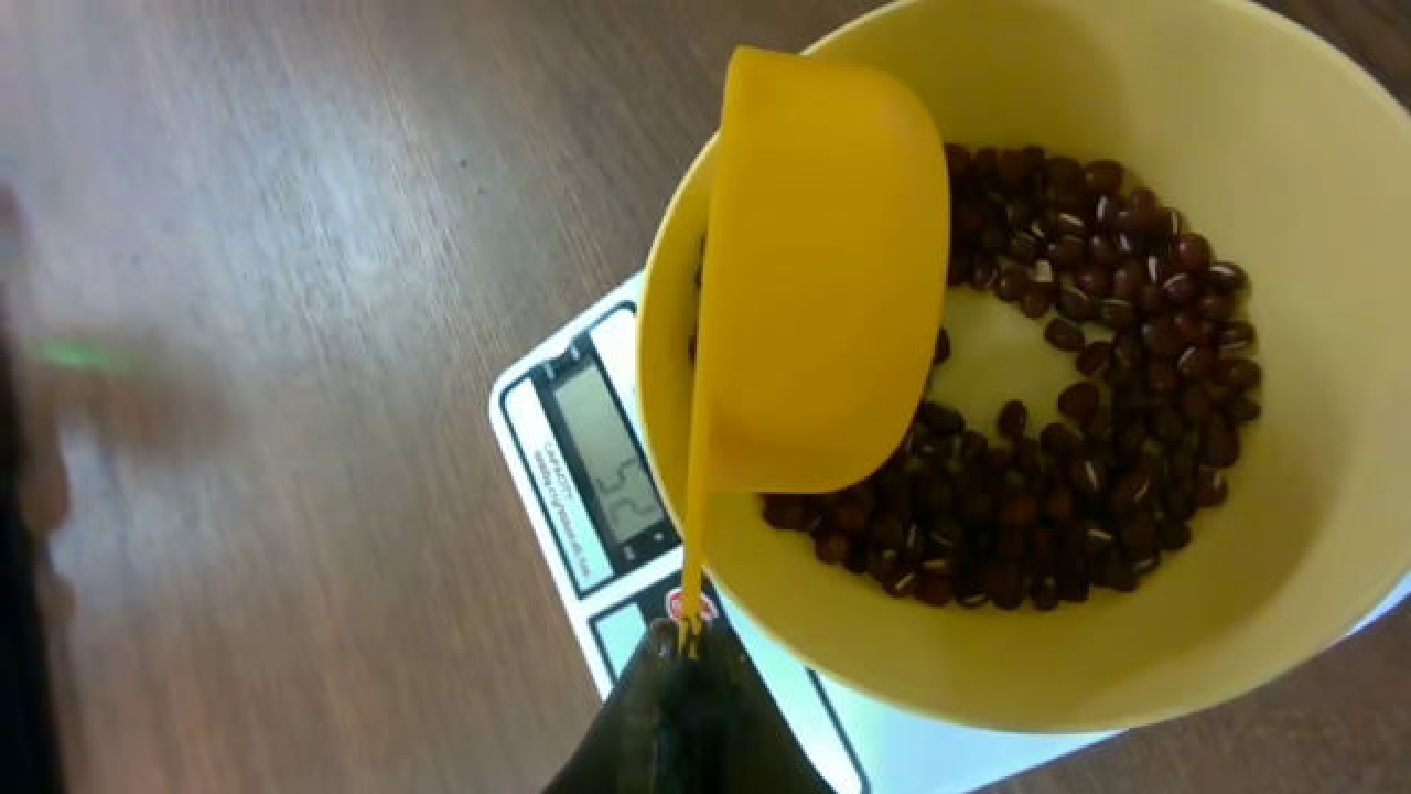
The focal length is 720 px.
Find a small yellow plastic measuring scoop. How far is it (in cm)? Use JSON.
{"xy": [827, 263], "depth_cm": 9.4}
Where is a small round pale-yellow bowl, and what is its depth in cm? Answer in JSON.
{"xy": [1323, 331], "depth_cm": 11.9}
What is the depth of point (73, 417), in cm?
31.8
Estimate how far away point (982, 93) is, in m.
0.14
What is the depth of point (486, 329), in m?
0.25
